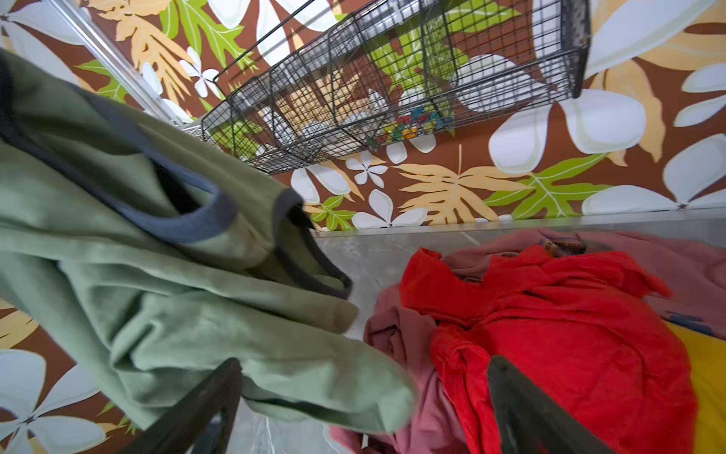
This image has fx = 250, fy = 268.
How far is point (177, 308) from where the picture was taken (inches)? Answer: 5.1
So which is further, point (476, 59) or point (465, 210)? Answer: point (465, 210)
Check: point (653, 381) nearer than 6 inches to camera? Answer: No.
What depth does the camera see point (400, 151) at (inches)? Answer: 20.0
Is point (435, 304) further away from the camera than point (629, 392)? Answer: Yes.
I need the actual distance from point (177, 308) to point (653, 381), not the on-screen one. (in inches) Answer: 15.0
